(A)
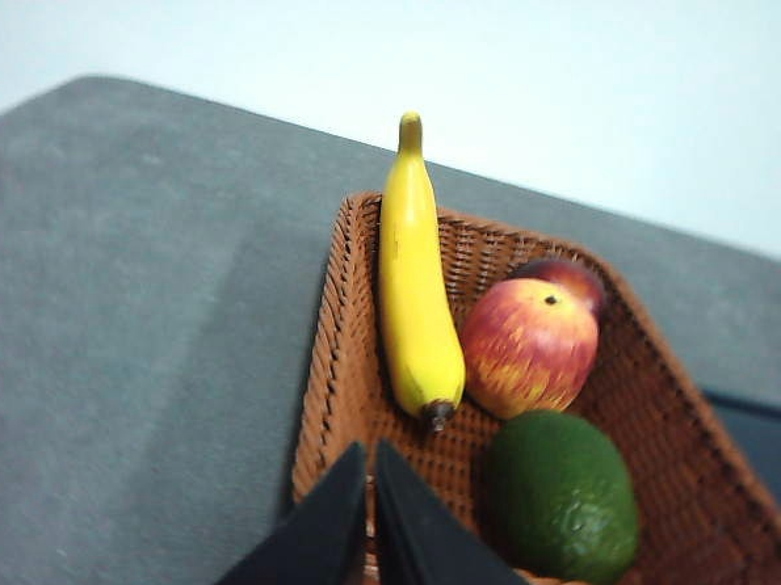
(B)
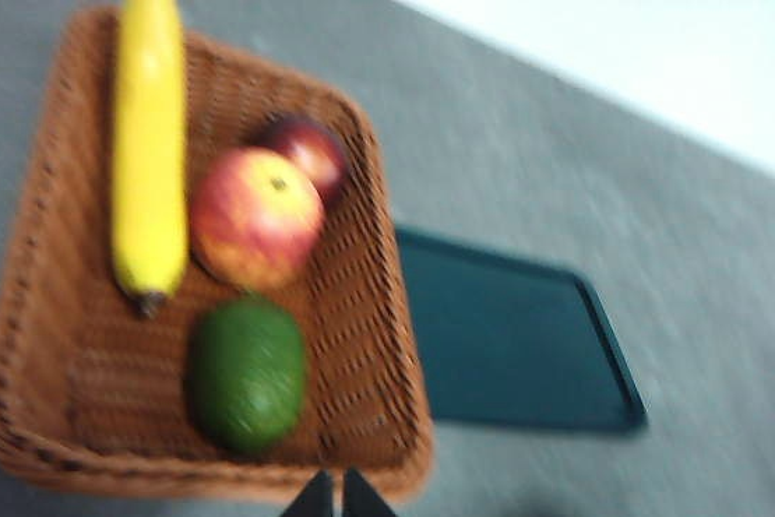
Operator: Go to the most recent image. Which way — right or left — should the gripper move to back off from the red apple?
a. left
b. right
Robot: b.
